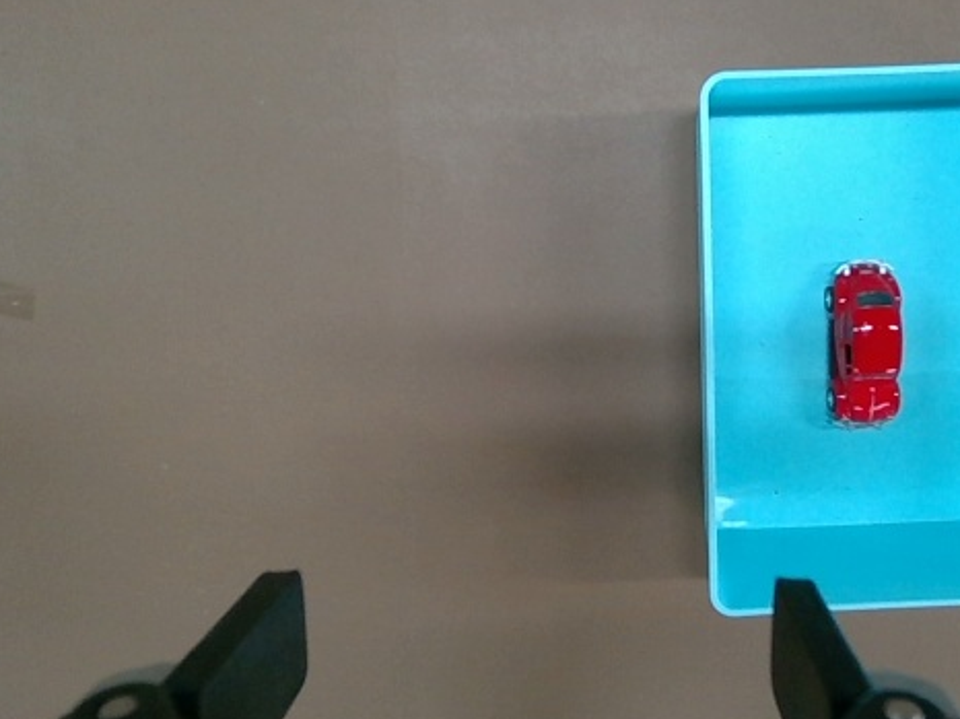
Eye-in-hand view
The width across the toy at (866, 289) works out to 43 mm.
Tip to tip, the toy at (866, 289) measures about 108 mm.
